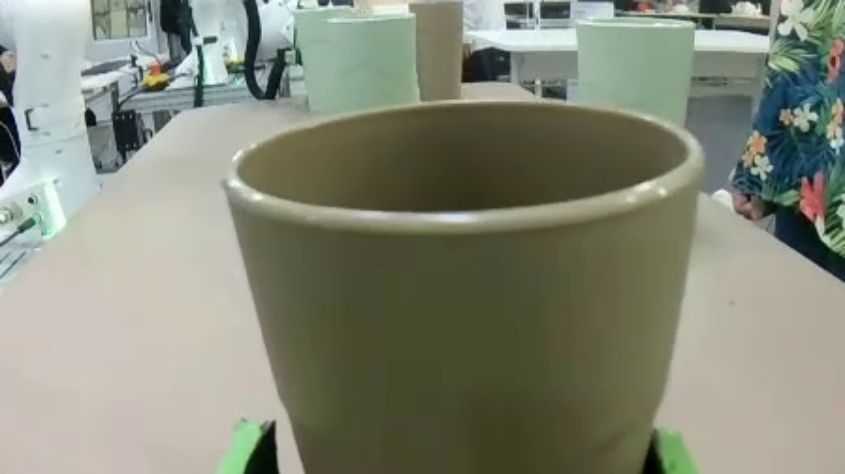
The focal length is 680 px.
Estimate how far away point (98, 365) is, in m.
0.358
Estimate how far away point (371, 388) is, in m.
0.089
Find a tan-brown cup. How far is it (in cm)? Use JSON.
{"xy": [469, 266], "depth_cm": 7.7}
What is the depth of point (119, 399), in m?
0.325
